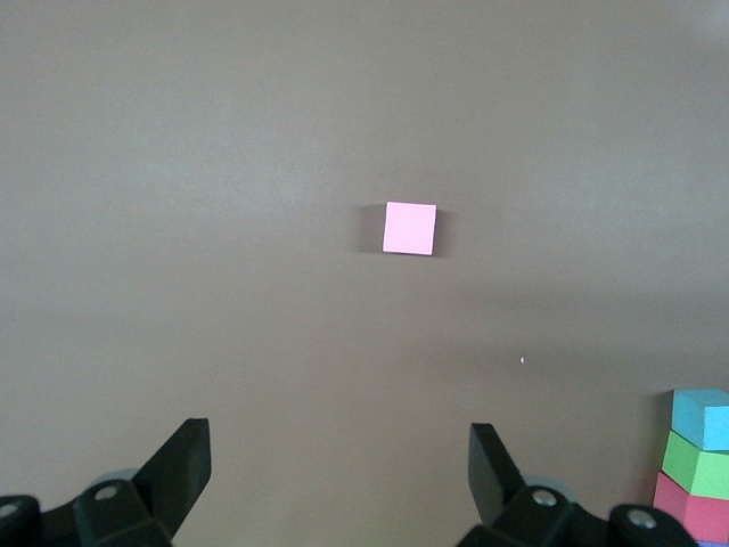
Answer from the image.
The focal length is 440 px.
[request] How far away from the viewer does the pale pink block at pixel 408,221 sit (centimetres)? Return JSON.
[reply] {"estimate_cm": 53.7}
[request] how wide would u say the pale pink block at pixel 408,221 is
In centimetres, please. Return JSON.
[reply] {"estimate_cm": 5.8}
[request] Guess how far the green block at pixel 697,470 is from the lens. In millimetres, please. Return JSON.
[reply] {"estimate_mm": 571}
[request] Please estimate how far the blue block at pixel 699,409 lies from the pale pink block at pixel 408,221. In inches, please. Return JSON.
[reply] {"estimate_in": 18.0}
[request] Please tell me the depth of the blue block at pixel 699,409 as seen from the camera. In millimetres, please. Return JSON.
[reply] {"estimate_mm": 573}
